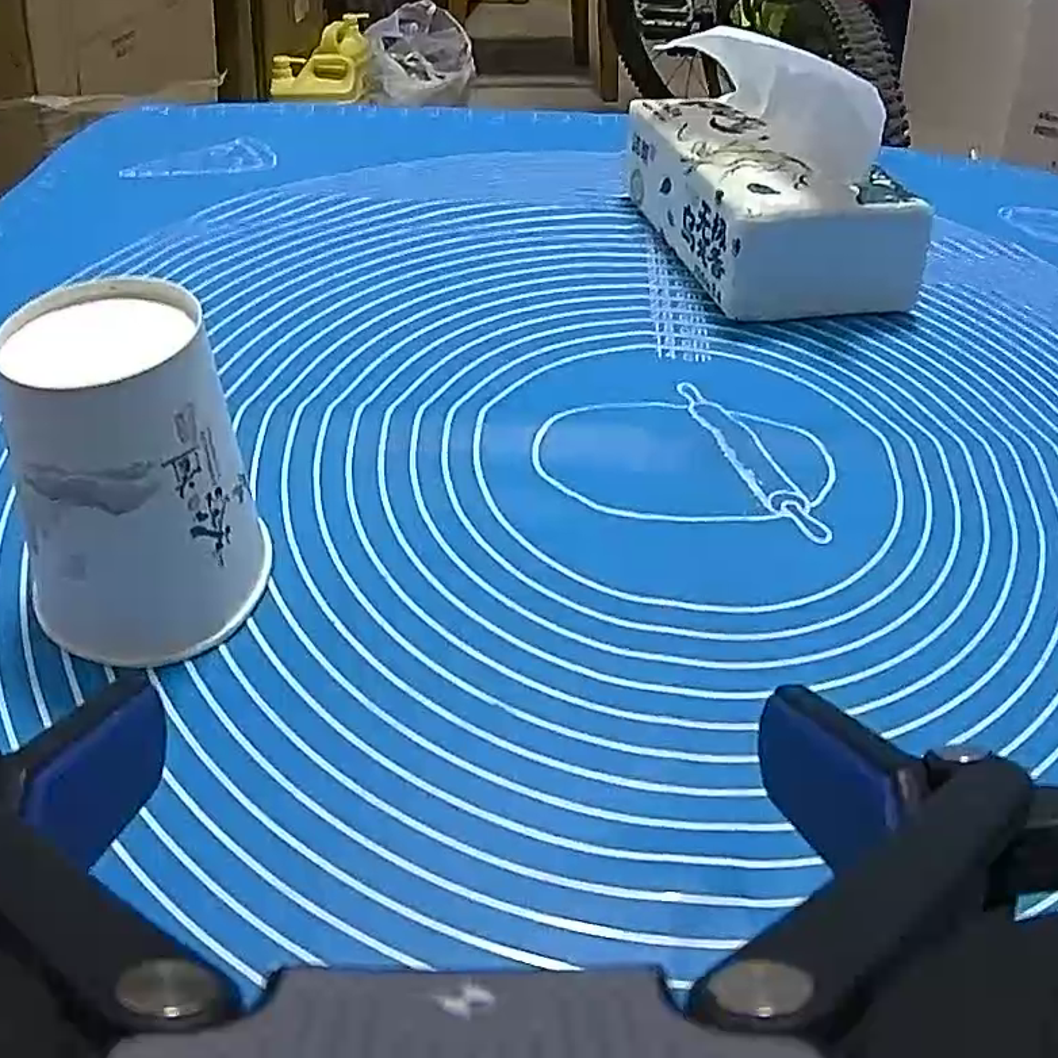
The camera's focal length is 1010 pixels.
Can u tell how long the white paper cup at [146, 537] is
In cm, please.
It measures roughly 9.6 centimeters.
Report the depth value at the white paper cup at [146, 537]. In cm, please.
Looks like 22.4 centimeters.
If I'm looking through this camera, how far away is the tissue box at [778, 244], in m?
The tissue box at [778, 244] sits about 0.361 meters away.
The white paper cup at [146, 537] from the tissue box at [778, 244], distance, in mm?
I get 254 millimeters.
